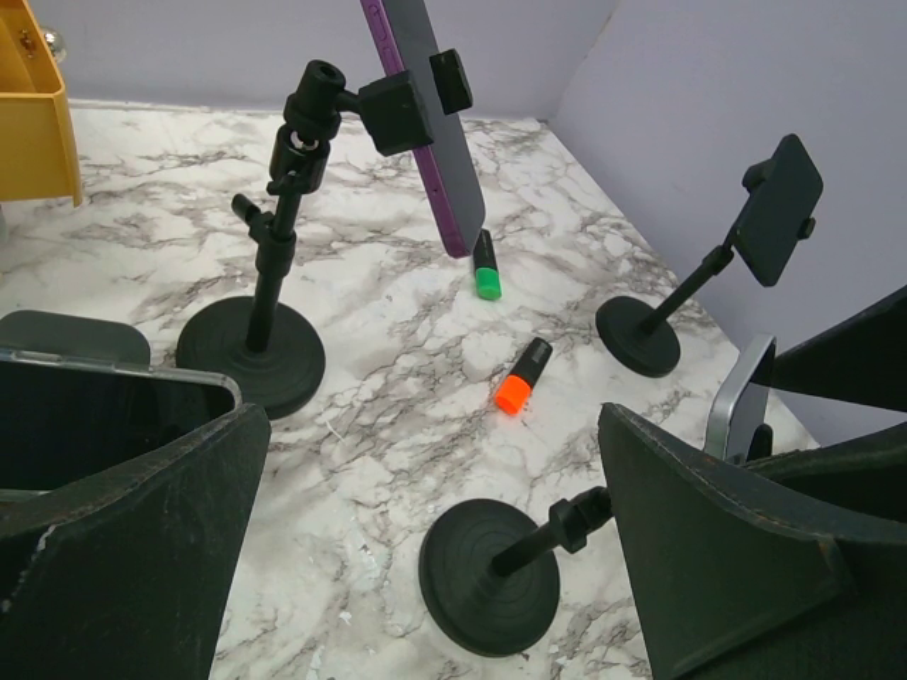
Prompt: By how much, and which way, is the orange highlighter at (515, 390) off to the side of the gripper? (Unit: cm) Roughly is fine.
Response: 6 cm to the right

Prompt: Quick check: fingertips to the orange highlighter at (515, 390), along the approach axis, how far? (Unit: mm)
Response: Around 221 mm

